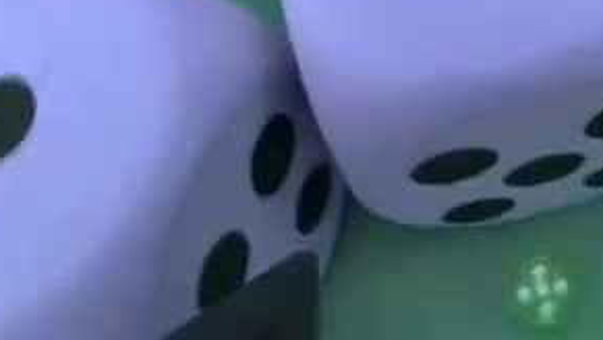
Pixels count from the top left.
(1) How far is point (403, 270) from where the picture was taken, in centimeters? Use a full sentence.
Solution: Point (403, 270) has a depth from the camera of 17.3 cm.
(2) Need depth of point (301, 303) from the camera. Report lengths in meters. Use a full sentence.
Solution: In this image, the depth of point (301, 303) is roughly 0.095 m.
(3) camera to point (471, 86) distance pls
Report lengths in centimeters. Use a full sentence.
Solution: Point (471, 86) appears at a camera distance of 10.2 cm.
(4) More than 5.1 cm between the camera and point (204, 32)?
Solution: Yes.
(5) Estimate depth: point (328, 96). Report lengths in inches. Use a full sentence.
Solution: From where the picture was taken, point (328, 96) is about 4.4 in away.
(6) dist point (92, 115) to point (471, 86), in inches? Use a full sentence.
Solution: The distance from point (92, 115) to point (471, 86) is 2.5 in.
